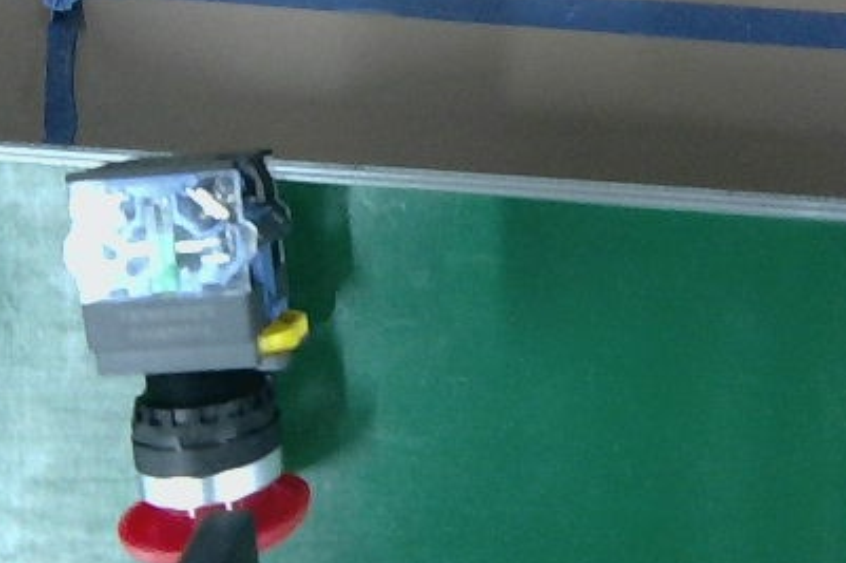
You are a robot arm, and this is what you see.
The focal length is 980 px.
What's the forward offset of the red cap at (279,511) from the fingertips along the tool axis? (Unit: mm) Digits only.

42

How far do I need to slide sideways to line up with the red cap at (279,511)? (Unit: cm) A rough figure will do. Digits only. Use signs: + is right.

-5

